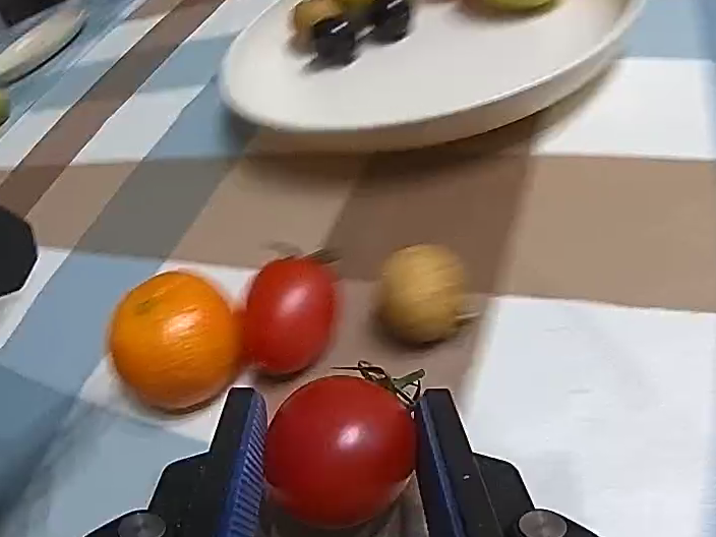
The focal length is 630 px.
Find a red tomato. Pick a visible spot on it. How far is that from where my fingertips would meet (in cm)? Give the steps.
Where the fingertips would meet: at (342, 430), depth ≈ 12.9 cm
Red tomato: at (339, 446), depth ≈ 11.3 cm
Ahead = object depth - fingertip depth = 11.3 - 12.9 = -1.6 cm
Right of the fingertips ≈ -0.1 cm
Down from the fingertips ≈ -0.2 cm
Distance = √(ahead² + right² + down²) = √((-1.6)² + (-0.1)² + (-0.2)²) = 1.6 cm
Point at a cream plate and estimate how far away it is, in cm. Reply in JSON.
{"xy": [469, 70], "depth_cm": 25.6}
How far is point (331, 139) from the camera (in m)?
0.22
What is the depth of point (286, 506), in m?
0.12
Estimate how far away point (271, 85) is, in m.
0.29
